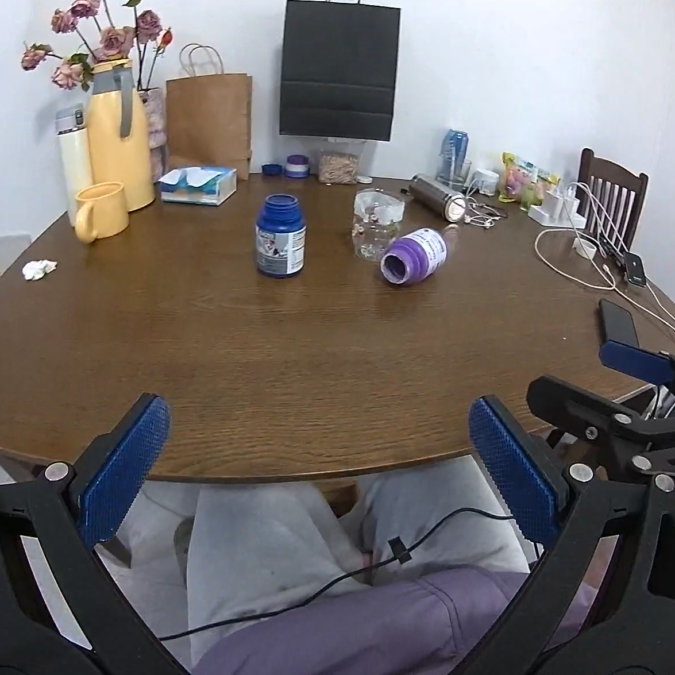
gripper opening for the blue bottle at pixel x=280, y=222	6.1 centimetres.
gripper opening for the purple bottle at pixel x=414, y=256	6.1 centimetres.
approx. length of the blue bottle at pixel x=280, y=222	10.5 centimetres.
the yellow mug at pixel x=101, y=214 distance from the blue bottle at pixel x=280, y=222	33.2 centimetres.
